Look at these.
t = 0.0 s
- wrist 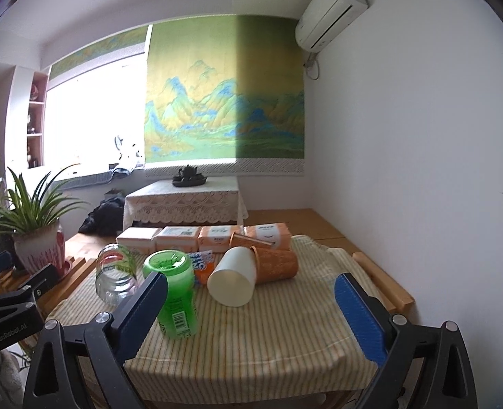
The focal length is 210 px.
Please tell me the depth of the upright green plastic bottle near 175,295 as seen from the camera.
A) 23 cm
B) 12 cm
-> A
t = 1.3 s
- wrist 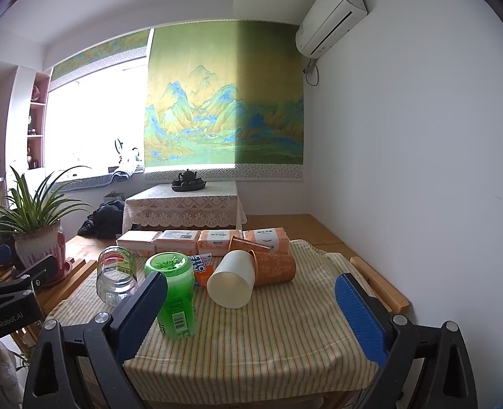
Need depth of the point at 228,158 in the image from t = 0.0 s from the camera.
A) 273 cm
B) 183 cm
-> B
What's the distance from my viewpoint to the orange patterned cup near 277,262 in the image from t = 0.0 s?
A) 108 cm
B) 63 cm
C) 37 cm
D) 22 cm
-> C
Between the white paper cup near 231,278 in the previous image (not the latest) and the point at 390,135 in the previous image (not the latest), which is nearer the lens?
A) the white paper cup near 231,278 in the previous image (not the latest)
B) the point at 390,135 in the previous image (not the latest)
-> A
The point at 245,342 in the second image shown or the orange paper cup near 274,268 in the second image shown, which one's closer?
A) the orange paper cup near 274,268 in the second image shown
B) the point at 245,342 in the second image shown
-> B
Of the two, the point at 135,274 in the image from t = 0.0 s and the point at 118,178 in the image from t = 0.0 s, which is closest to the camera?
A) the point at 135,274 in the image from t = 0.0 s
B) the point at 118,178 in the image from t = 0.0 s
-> A
